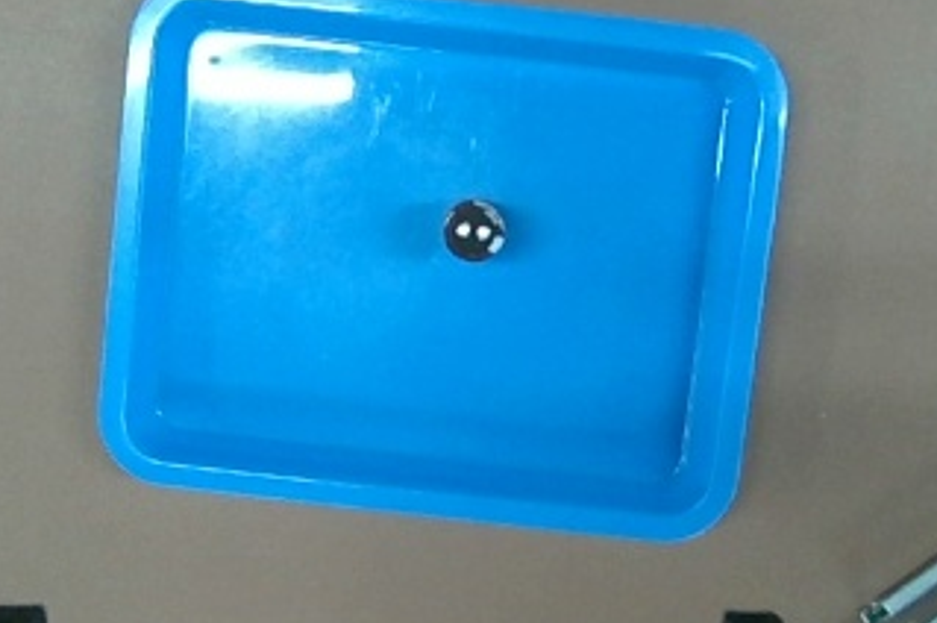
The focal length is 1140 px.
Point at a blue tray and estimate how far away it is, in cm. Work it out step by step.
Position in the image: (312, 348)
Edge pixels: (116, 222), (761, 293)
Apparent size = √((761 - 116)² + (293 - 222)²) = 649 px
Real size ≈ 33.4 cm
Depth = focal length × real size / apparent size = 1140 × 33.4 / 649 = 58.7 cm
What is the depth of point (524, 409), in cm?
61.8
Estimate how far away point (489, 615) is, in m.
0.629
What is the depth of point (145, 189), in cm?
59.0
